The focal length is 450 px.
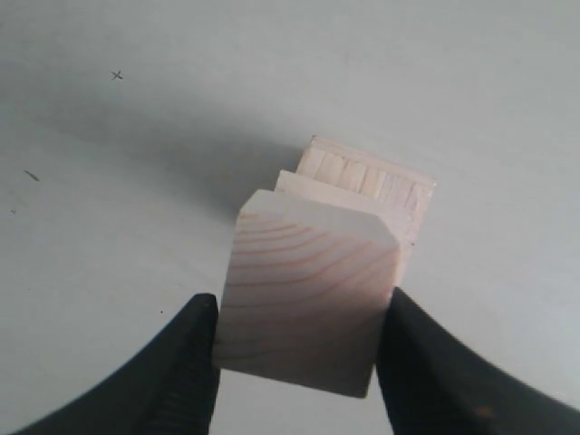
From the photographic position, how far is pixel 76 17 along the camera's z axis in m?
0.364

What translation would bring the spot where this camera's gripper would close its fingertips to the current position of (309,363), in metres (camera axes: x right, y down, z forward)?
(0.003, 0.005, -0.013)

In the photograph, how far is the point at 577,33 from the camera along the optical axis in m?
0.343

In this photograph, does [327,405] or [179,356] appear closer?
[179,356]

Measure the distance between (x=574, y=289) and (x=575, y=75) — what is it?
0.162m

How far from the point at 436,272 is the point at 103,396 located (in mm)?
306

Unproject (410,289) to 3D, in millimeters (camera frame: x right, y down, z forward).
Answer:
(93, 68, 343)

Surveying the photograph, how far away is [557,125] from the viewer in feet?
1.120

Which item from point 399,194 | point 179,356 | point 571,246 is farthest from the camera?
point 571,246

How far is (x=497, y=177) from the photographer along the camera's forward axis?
34.2cm

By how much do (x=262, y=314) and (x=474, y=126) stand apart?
0.961ft

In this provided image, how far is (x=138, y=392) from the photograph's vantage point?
0.074 meters

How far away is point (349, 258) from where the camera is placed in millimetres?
105

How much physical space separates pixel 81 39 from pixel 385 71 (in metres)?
0.245

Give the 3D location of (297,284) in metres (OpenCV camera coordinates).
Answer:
(0.002, 0.020, 0.106)

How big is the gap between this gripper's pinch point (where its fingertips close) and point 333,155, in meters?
0.109

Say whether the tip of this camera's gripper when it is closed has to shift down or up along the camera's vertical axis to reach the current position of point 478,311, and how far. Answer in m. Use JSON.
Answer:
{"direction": "down", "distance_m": 0.050}

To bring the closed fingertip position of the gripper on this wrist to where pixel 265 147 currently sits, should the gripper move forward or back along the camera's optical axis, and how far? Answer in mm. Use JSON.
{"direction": "forward", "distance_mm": 231}

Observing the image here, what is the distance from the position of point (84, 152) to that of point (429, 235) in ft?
0.915

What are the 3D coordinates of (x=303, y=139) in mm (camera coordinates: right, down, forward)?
(11, -48, 350)

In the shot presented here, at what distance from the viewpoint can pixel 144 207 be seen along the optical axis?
356 mm

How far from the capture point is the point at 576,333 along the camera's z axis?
33.8 cm

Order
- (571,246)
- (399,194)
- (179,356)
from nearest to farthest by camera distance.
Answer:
1. (179,356)
2. (399,194)
3. (571,246)

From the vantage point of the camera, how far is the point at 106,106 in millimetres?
360

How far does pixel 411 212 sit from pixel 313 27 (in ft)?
0.675

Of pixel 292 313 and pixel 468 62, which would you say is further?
pixel 468 62

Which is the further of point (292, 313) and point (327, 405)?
point (327, 405)
